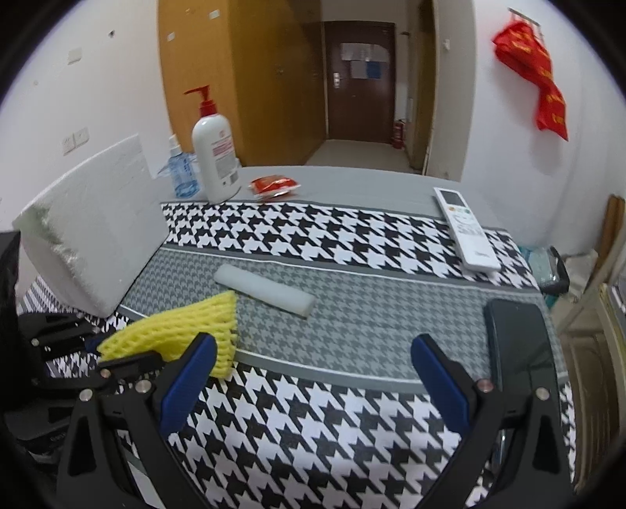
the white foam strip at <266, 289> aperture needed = 0.9 in.
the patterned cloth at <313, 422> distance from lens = 5.3 in.
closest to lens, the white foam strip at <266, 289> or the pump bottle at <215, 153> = The white foam strip.
